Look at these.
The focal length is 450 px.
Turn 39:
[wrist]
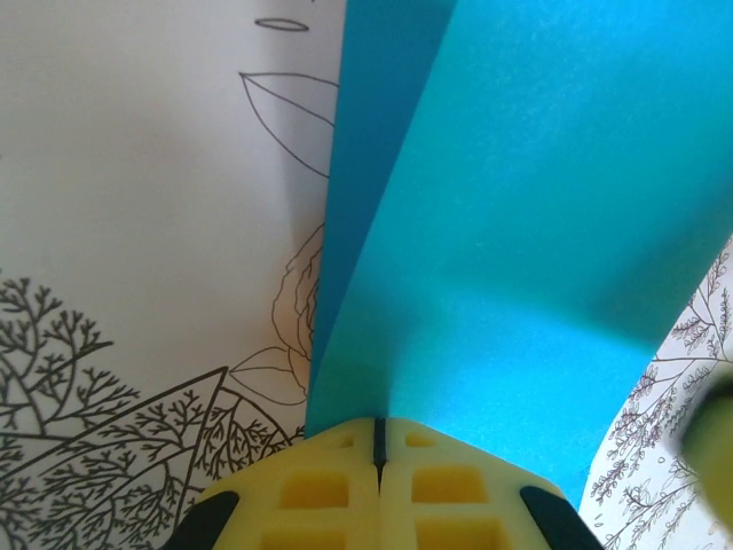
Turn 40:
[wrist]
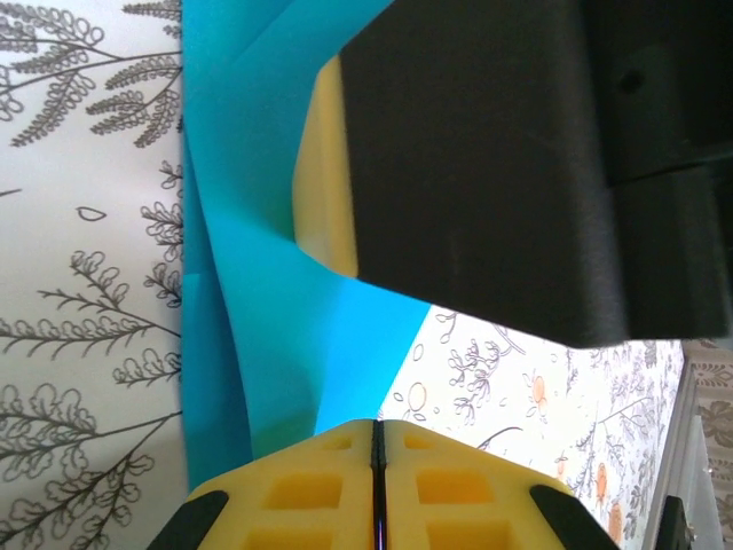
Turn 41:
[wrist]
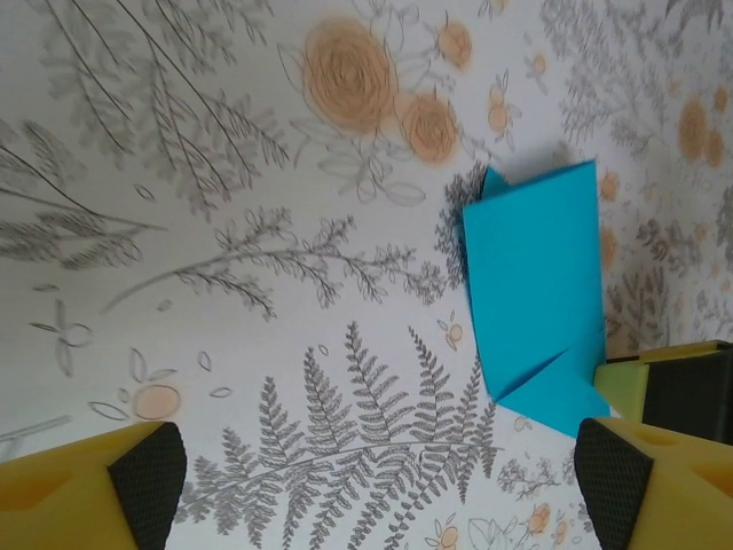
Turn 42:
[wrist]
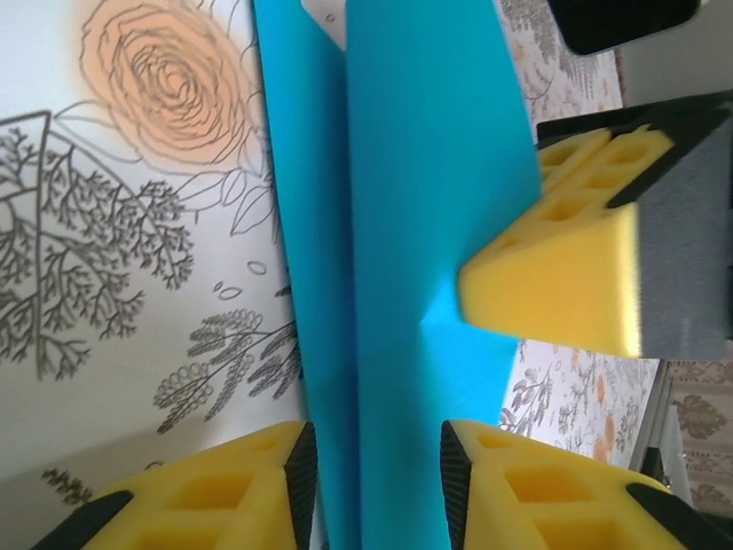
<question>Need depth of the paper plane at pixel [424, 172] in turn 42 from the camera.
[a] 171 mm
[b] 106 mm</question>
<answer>b</answer>
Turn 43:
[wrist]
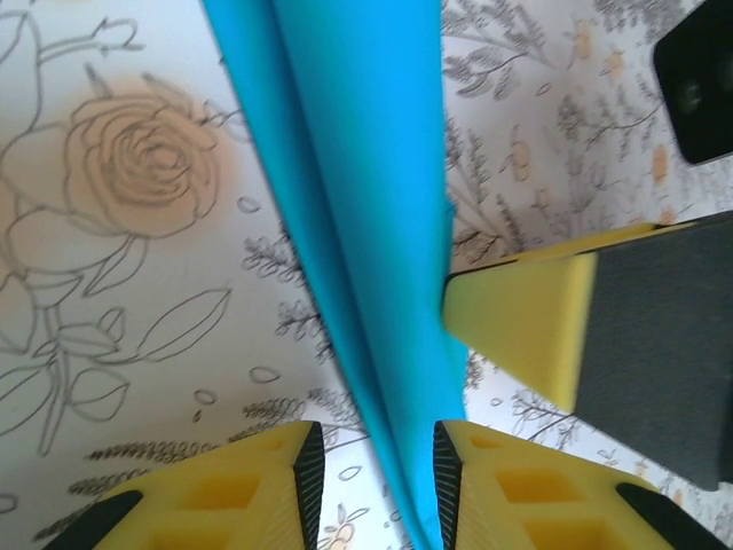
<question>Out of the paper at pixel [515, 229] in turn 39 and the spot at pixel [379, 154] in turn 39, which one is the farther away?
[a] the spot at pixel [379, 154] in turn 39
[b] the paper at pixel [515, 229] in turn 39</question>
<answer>b</answer>
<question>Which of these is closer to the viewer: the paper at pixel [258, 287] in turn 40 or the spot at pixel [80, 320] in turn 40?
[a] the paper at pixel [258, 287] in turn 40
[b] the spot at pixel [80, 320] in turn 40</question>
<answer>b</answer>
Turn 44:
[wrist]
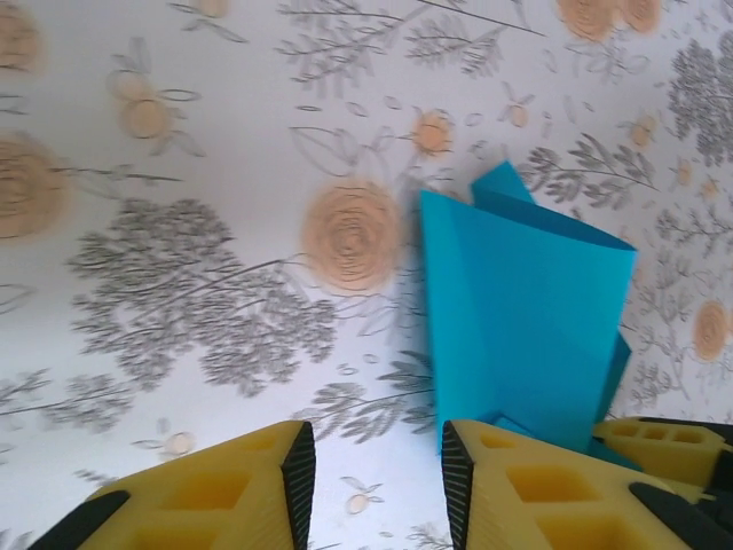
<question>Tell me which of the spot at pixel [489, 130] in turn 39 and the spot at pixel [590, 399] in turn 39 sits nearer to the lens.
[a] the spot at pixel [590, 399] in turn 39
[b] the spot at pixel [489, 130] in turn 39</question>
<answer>b</answer>
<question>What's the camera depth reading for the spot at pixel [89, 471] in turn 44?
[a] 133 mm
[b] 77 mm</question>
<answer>a</answer>
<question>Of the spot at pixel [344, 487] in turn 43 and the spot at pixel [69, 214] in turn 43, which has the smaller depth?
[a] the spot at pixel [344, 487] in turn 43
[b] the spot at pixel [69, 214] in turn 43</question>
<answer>b</answer>
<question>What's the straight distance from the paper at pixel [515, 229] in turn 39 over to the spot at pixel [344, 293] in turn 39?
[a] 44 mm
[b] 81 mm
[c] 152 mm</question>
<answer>a</answer>
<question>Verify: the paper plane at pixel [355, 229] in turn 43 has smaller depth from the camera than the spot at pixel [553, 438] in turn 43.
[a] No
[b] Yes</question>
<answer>b</answer>
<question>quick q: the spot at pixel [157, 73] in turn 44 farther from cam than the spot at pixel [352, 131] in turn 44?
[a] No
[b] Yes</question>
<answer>a</answer>
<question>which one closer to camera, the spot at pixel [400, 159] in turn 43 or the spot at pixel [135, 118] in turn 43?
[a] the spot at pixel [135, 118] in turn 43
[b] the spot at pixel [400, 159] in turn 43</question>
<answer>a</answer>
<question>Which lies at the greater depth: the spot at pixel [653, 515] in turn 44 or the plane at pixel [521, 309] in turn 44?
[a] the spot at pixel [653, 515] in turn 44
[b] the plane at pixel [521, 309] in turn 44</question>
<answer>b</answer>
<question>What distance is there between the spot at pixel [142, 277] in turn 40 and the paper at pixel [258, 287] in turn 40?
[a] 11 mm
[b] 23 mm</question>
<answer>b</answer>
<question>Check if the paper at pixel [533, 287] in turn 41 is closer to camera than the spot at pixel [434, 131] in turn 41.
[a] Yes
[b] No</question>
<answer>b</answer>
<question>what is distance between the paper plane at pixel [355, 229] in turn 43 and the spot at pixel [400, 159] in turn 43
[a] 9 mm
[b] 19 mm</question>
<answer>b</answer>
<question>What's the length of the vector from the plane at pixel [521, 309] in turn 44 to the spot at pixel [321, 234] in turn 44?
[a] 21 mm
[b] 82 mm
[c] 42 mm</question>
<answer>b</answer>
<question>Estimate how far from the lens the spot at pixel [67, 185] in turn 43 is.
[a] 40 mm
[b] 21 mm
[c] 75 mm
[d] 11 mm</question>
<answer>c</answer>
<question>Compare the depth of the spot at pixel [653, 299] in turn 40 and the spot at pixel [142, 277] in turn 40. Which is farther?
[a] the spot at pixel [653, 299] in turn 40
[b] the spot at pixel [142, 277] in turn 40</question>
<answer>b</answer>
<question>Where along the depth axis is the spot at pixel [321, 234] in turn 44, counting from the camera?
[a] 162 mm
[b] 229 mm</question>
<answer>a</answer>
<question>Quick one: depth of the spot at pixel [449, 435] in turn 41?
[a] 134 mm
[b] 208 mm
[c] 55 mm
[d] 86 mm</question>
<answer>b</answer>
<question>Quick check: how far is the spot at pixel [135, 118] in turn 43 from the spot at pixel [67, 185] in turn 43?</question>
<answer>17 mm</answer>
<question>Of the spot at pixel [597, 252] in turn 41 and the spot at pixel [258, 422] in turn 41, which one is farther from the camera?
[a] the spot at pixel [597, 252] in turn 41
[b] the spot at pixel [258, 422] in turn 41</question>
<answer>a</answer>
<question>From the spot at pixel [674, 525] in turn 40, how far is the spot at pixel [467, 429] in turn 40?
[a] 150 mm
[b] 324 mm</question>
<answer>b</answer>
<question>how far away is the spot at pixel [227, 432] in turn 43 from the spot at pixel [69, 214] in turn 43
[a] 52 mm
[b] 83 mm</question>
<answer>a</answer>
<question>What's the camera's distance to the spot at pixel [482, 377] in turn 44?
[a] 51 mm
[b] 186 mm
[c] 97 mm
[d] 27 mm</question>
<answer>b</answer>
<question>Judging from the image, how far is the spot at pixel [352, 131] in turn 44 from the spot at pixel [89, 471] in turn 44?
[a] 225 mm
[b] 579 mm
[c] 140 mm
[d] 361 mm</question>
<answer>c</answer>
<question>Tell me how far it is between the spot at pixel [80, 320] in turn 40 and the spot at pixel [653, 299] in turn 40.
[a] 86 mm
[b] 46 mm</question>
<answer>a</answer>
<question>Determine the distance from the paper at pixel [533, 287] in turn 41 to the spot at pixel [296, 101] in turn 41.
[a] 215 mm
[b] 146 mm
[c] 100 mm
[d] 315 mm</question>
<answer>b</answer>
